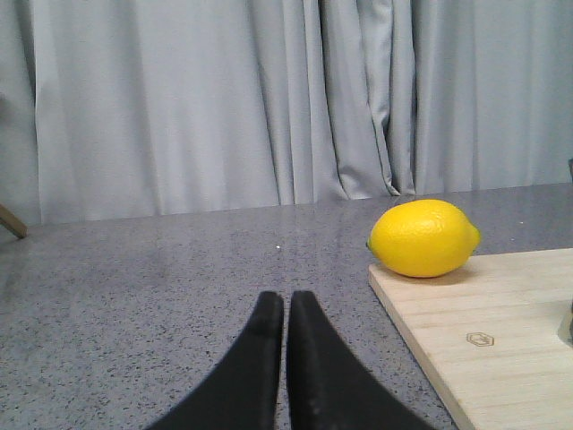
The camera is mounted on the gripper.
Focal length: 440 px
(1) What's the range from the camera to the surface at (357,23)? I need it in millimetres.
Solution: 661 mm
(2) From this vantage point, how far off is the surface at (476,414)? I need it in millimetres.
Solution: 227 mm
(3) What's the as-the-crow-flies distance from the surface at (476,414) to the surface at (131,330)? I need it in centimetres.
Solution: 26.4 cm
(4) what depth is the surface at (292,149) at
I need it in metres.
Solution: 0.709 m
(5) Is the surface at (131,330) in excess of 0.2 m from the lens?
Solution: Yes
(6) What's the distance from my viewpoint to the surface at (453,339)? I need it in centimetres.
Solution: 29.1 cm
